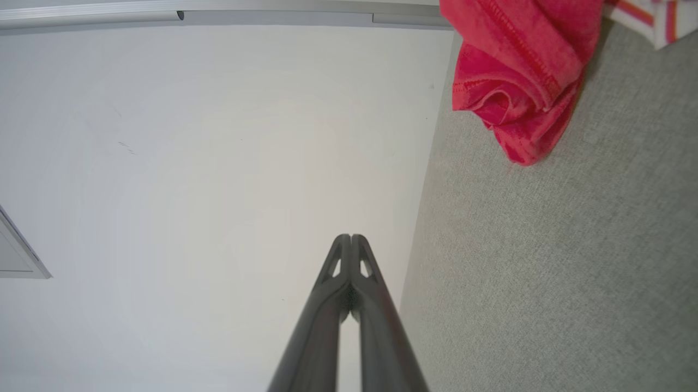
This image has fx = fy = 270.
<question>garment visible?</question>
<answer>Yep.</answer>
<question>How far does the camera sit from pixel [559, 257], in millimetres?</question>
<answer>~154 mm.</answer>
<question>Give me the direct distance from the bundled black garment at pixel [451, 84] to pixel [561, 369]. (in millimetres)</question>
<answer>No bundled black garment visible.</answer>
